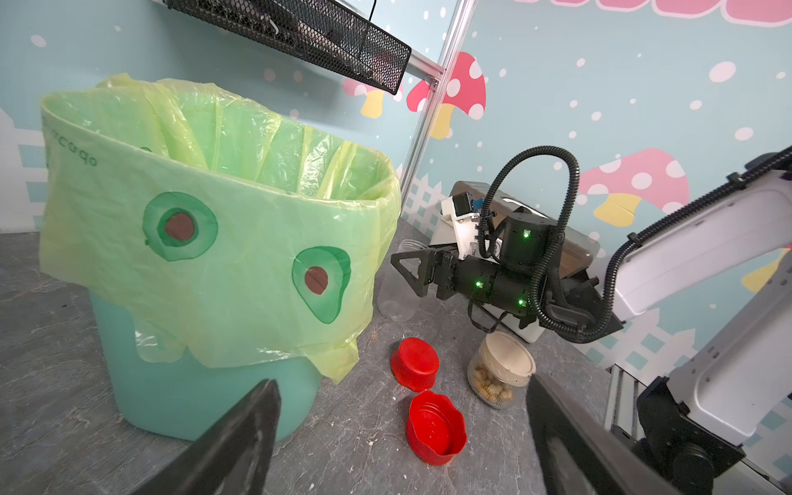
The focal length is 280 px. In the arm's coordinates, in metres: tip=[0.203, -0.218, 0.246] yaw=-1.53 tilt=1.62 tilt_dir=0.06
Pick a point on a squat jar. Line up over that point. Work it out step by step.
Squat jar: at (501, 372)
Spot straight below the gripper: below the picture
Gap right in the picture ≈ 0.211 m
Gap up in the picture ≈ 0.220 m
Picture right, in the arm's axes = (cos(yaw), sin(yaw)) = (cos(-1.53), sin(-1.53)) = (0.041, -0.999)
Picture up, in the arm's axes = (-sin(yaw), cos(yaw)) = (0.999, 0.041)
Move = gap right · picture right + gap up · picture up = 0.211 · (0.041, -0.999) + 0.220 · (0.999, 0.041) = (0.228, -0.202) m
New position = tip + move = (0.203, -0.218) + (0.228, -0.202) = (0.431, -0.420) m
Length of the move = √(0.228² + (-0.202)²) = 0.305 m
Already lined up (within 0.02 m)? 0.305 ≥ 0.02, so no
